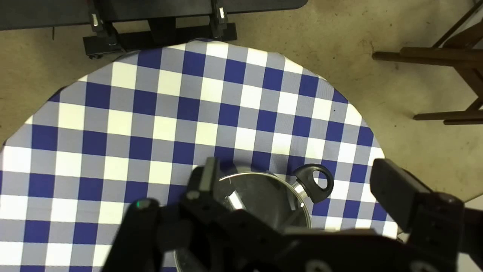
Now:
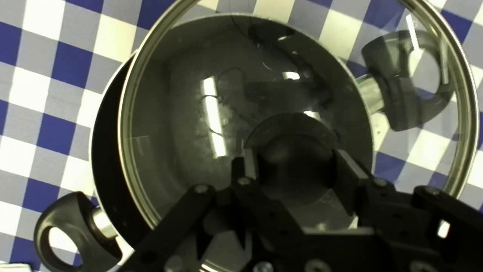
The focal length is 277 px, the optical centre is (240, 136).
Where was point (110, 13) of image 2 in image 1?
[160, 161]
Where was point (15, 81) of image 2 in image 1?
[105, 211]
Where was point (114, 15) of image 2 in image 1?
[162, 161]
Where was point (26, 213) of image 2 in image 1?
out of view
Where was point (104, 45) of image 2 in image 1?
[158, 178]
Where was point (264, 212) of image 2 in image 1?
on the gripper
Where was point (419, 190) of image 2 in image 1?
on the gripper
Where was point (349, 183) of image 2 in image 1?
on the gripper
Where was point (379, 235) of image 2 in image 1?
on the gripper
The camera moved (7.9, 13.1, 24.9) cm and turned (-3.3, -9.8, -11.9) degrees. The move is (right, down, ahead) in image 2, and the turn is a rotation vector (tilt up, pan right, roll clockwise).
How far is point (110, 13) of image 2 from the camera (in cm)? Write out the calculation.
Same point in image 1: (160, 161)
Lens distortion: small
With the camera's turn undone = (160, 161) rotated by (3.3, 9.8, 11.9) degrees = (208, 133)
Disparity in y = 133 - 13 = 120 px
Pixels from centre = 133 - 136 = -3 px
Depth = (focal length · move down - pixels from centre · move ahead) / disparity = (277 · 13.1 - (-3) · 24.9) / 120 = (3628.7 - (-74.7)) / 120 = 3703.4 / 120 = 30.9 cm
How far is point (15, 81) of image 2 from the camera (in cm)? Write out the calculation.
Same point in image 1: (105, 211)
Lens distortion: small
With the camera's turn undone = (105, 211) rotated by (3.3, 9.8, 11.9) degrees = (151, 167)
Disparity in x = 151 - 15 = 136 px
Pixels from centre = 151 - 240 = -89 px
Depth = (focal length · move right - pixels from centre · move ahead) / disparity = (277 · 7.9 - (-89) · 24.9) / 136 = (2188.3 - (-2216.1)) / 136 = 4404.4 / 136 = 32.4 cm
